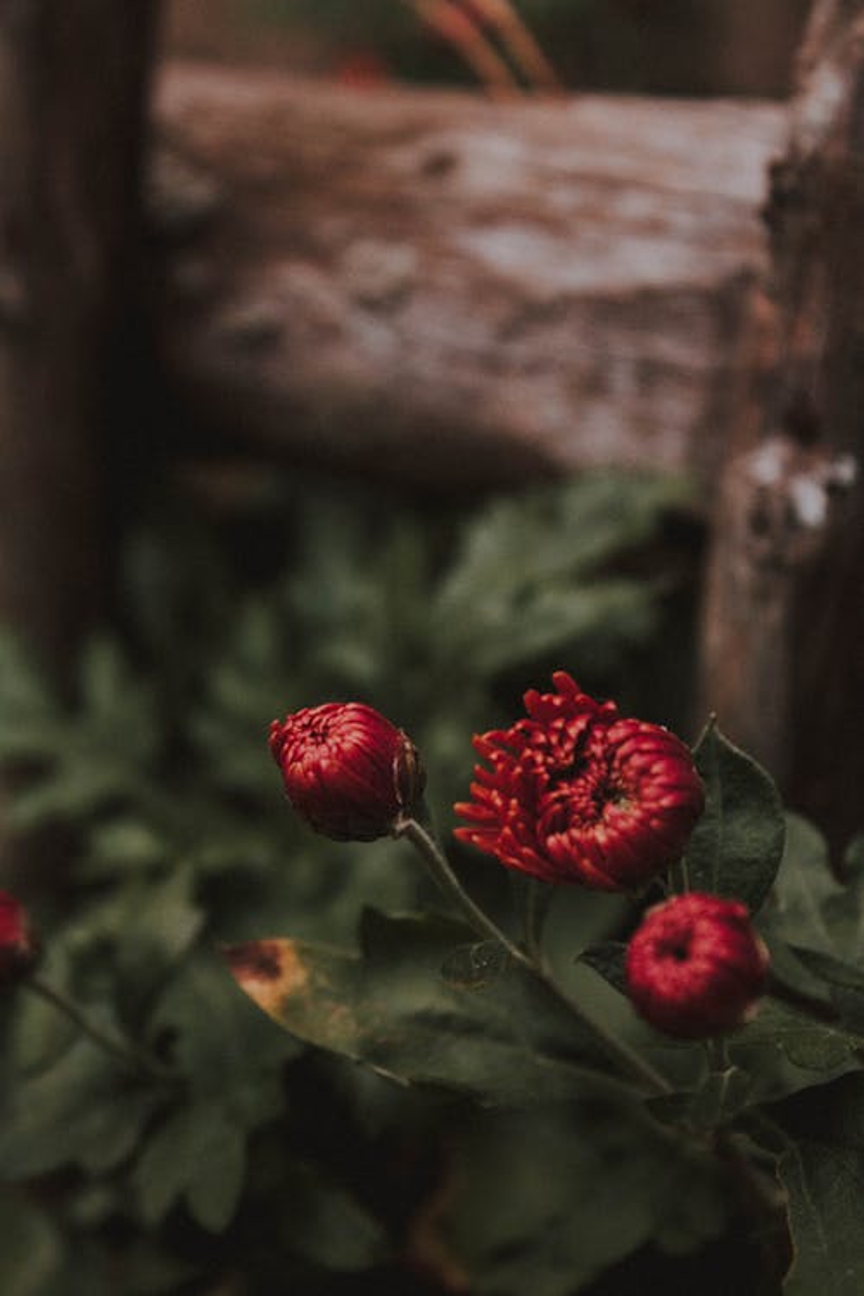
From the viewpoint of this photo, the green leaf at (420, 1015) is 38.7 centimetres away.
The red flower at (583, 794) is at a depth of 33.0 centimetres.
